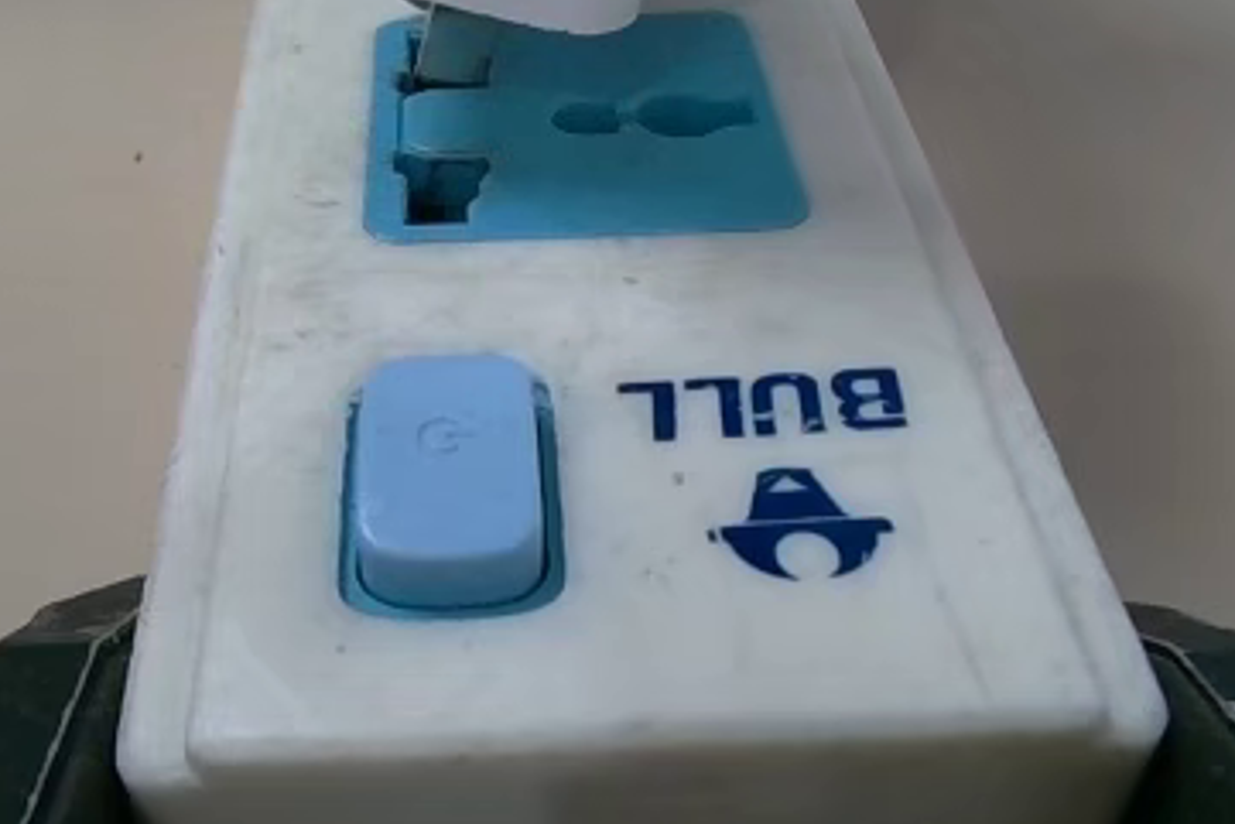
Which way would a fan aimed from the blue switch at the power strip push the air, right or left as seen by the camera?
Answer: Right.
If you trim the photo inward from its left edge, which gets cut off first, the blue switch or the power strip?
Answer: The blue switch.
